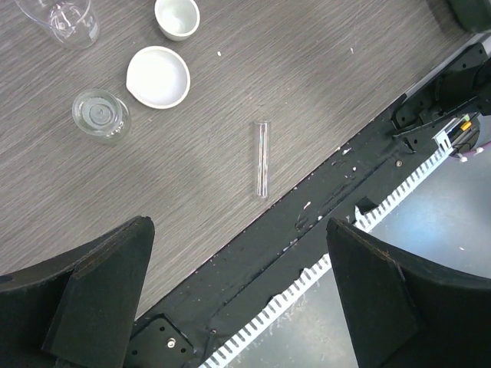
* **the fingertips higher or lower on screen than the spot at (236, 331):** higher
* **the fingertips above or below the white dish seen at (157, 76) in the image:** below
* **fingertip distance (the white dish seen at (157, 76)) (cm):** 24.2
